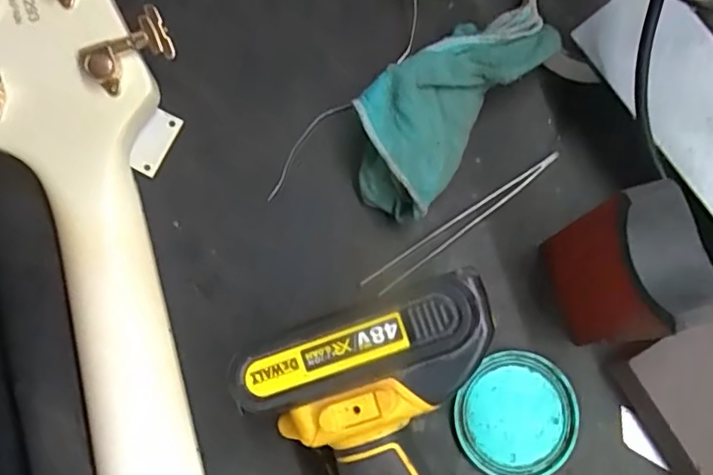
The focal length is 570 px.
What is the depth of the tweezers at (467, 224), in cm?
30.8
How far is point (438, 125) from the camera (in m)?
0.282
